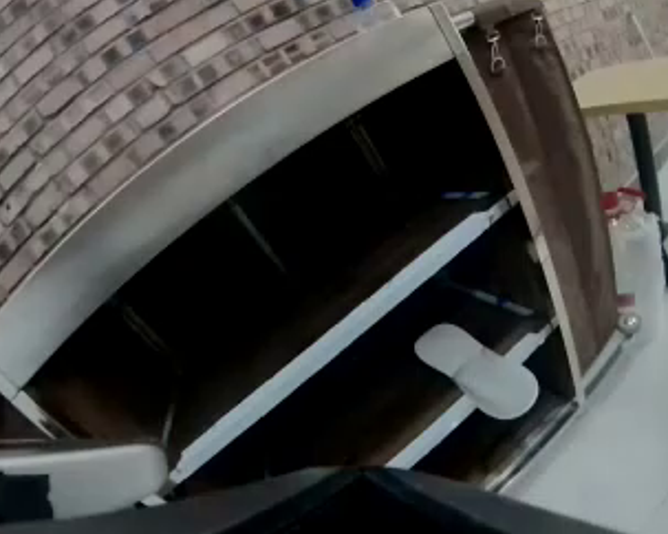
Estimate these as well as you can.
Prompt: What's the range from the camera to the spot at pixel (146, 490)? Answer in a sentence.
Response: That's 11.6 cm.

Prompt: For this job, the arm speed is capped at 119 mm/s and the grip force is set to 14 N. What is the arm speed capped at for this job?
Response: The arm speed is capped at 119 mm/s.

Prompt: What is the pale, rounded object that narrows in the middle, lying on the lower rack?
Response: A slipper

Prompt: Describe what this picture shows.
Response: A tilted view of a dark, open shelving unit with pale edges and a white slipper on its lower rack, in front of a brick-patterned wall.

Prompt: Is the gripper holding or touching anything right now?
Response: No, the gripper doesn't appear to be holding anything.

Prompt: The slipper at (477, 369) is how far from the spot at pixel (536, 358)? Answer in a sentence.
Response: It comes to 24.5 cm.

